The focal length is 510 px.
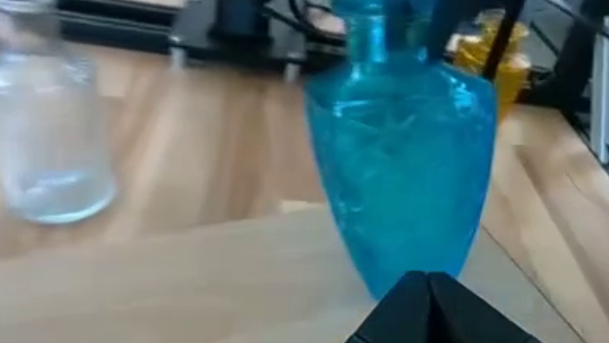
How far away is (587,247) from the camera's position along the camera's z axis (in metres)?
0.37

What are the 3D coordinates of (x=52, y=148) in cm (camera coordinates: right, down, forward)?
(-13.7, -1.2, 30.8)

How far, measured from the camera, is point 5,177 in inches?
12.67

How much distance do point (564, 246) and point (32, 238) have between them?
0.36 m

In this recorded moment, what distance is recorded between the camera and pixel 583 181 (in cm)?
44.5

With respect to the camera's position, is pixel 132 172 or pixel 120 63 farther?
pixel 120 63

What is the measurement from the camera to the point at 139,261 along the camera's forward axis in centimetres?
25.3

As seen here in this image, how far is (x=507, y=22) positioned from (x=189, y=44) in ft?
0.95

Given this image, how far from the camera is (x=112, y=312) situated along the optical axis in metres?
0.23

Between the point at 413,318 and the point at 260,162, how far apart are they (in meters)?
0.34

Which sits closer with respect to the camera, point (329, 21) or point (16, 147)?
point (16, 147)

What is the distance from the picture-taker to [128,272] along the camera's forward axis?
247 millimetres

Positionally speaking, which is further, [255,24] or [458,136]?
[255,24]

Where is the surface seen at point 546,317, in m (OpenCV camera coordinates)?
(0.129, 0.077, 0.251)

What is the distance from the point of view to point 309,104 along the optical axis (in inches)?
8.25

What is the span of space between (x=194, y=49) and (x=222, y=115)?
0.286 ft

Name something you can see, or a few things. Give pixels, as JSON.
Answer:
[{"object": "clear glass bottle", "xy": [36, 115]}]

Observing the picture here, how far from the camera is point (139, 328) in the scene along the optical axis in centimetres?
22.4
